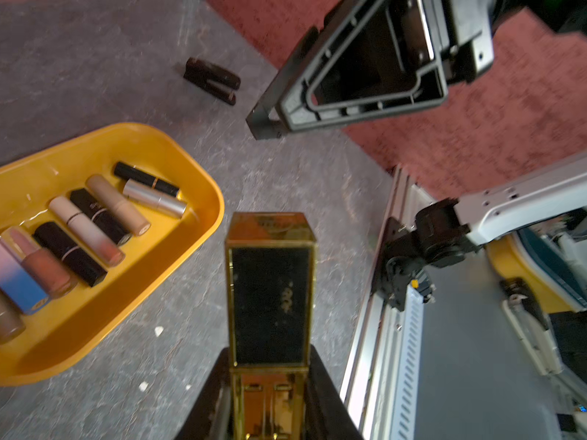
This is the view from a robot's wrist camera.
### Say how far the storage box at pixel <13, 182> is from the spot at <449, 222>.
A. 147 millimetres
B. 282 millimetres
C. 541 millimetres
C.

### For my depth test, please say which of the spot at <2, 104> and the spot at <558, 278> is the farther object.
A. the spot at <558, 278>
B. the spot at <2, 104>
A.

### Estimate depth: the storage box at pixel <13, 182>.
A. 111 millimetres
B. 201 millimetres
B.

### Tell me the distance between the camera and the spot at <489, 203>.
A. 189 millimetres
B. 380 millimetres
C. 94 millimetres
B.

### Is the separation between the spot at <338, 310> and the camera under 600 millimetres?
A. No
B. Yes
B.

